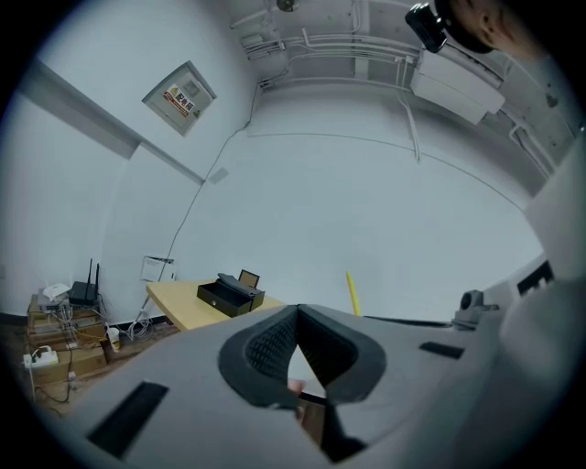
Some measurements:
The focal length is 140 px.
What is the depth value of pixel <222, 264>? Report lengths in mm. Tell me briefly.
Estimated at 1021 mm.
Determine whether pixel <186, 196> or pixel <207, 321> is closer to the camera. Answer in a sentence.
Pixel <207, 321> is the nearer one.
Between pixel <236, 196> and pixel <400, 278>, which is further from where the shot was taken? Answer in a sentence.
Pixel <236, 196> is deeper.
What's the 3D distance pixel <207, 321> to pixel <400, 278>? Report lengths in mm. Tell me briefly.
Estimated: 1022 mm.
Please determine how far apart pixel <236, 196> and pixel <336, 172> are. Report lengths in mm. Tell me briefly.
Estimated: 839 mm.
Between pixel <222, 264> and pixel <186, 196>, what's the distance? Report lengths in mm. Answer in a sentence.
The distance is about 685 mm.
Say the depth of pixel <336, 172>. Report lengths in mm. Answer in a sentence.
It's 951 mm away.
